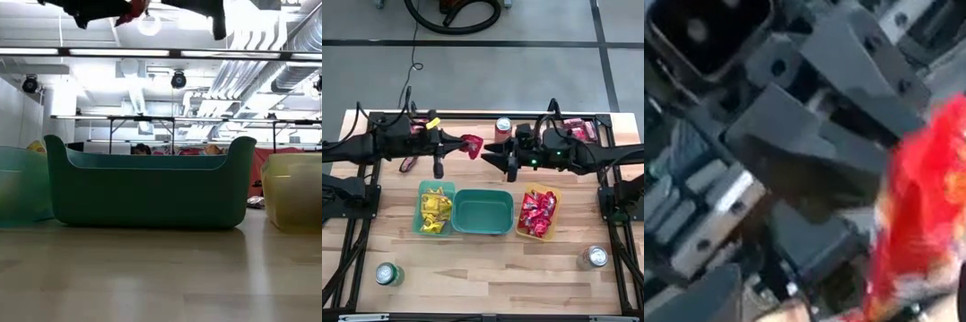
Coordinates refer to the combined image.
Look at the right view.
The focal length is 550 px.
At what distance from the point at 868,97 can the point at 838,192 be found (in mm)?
36

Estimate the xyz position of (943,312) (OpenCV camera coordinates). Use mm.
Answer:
(149, 164, 582)

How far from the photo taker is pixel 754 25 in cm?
22.0

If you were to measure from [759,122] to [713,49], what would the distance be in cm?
3.9

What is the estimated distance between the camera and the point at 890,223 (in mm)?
126

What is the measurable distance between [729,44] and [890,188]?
0.381 ft

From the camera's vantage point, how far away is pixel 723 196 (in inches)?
8.81

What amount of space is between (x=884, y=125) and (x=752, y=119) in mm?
49

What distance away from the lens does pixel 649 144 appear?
3.55 metres

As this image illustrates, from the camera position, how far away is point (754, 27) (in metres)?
0.22

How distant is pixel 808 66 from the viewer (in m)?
0.21

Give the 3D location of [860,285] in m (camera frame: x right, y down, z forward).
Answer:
(0.059, 0.132, 0.571)

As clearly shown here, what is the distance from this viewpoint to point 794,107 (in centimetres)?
19.6

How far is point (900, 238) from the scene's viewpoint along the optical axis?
0.12m

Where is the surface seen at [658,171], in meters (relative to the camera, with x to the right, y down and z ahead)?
(-0.392, 0.028, 1.466)

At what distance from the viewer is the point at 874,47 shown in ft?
0.68
